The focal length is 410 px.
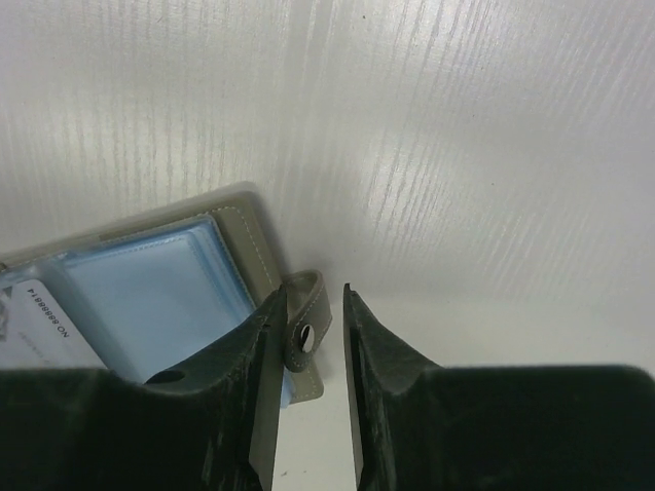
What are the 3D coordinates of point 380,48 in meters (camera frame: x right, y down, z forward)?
(0.017, -0.064, 0.131)

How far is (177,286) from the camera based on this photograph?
0.165m

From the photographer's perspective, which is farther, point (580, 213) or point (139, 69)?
point (580, 213)

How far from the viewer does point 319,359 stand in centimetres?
19.0

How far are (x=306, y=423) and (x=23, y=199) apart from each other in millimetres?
163

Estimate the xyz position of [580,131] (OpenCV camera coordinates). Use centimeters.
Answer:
(9.3, -4.2, 14.6)

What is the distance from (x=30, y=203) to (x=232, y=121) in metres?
0.084

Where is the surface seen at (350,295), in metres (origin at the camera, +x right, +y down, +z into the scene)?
(0.008, 0.017, 0.138)

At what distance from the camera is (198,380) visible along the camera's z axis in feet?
0.238

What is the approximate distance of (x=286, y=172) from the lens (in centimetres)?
14.9

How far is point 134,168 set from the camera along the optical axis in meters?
0.146

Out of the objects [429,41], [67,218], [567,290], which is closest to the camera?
[429,41]

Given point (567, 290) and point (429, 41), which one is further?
point (567, 290)

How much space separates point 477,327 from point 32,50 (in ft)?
0.654

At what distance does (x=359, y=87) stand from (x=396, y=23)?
23 mm

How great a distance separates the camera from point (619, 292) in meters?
0.179

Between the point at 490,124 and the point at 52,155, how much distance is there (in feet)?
0.514

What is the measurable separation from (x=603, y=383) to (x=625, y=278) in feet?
0.593

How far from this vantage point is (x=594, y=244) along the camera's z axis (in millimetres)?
168

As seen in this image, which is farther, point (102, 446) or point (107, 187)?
point (107, 187)

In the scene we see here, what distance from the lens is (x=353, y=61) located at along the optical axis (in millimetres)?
133

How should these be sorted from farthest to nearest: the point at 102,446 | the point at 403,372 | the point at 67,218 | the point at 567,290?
the point at 567,290 → the point at 67,218 → the point at 403,372 → the point at 102,446

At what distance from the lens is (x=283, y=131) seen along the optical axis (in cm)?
14.2
